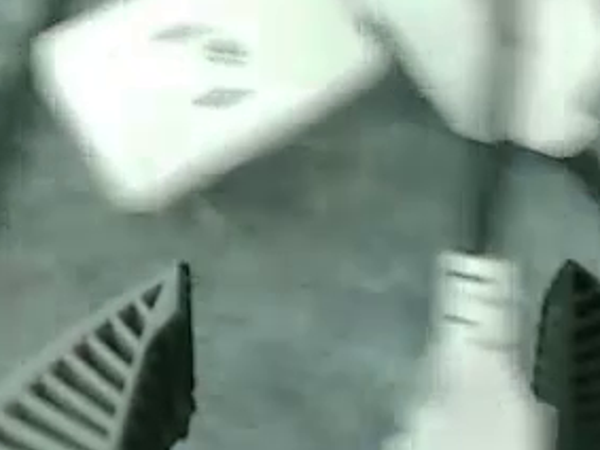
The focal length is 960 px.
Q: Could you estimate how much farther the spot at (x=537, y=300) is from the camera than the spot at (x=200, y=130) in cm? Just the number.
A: 3.0
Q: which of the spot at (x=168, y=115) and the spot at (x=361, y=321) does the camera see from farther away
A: spot at (x=361, y=321)
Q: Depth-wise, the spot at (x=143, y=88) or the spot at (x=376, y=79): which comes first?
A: spot at (x=143, y=88)
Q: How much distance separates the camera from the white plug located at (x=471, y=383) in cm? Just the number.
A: 16.4
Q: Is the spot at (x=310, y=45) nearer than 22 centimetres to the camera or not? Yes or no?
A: Yes.
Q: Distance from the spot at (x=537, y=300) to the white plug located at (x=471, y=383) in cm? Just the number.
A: 2.5
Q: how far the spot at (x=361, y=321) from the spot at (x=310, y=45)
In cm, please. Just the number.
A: 5.2
